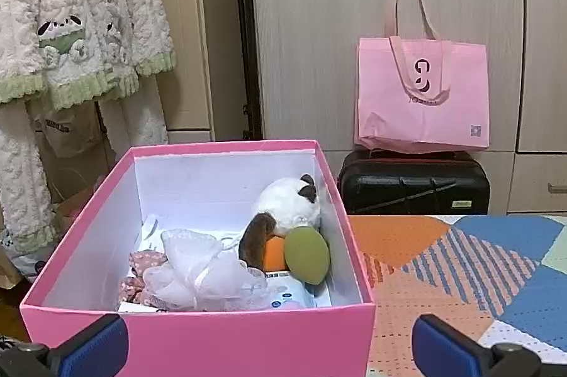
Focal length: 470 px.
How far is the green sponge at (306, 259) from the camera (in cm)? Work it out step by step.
Real span ≈ 5.1 cm
Opposite edges: (306, 226), (306, 283)
Apparent span = 283 - 226 = 57 px
Depth = focal length * real span / apparent span = 470 * 5.1 / 57 = 42.1 cm
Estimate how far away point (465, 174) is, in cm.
100.4
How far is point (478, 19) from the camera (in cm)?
102.2
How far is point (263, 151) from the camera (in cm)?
49.4
